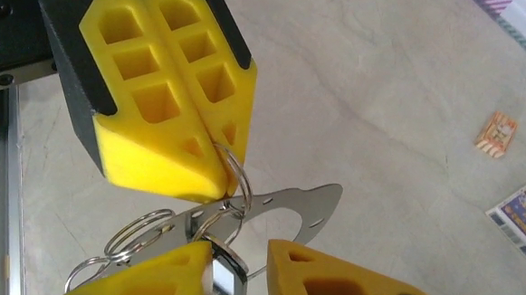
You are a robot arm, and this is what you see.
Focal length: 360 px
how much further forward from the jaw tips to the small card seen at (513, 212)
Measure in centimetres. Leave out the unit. 21.9
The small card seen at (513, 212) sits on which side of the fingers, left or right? right
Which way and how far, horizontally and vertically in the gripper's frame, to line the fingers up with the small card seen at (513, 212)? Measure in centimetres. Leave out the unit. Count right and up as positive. (28.4, -16.5)
